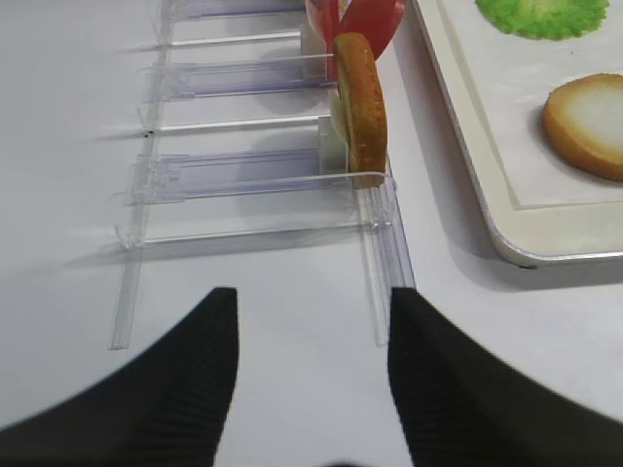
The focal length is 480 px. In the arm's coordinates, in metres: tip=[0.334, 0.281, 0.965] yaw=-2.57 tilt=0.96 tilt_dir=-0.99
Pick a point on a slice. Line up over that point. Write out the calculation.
Slice: at (582, 112)
Going straight down, the gripper lands at: (321, 429)
Offset right in the picture: about 0.197 m
Offset up in the picture: about 0.209 m
Picture right, in the arm's axes = (cos(yaw), sin(yaw)) = (cos(-2.57), sin(-2.57)) = (-0.841, -0.541)
Picture up, in the arm's axes = (-sin(yaw), cos(yaw)) = (0.541, -0.841)
Move = offset right * picture right + offset up * picture up = 0.197 * (-0.841, -0.541) + 0.209 * (0.541, -0.841) = (-0.053, -0.282) m
Target = tip + move = (0.334, 0.281) + (-0.053, -0.282) = (0.281, -0.001) m
Length of the move = sqrt((-0.053)^2 + (-0.282)^2) = 0.287 m
Lined up before moving (within 0.02 m)? 0.287 >= 0.02, so no
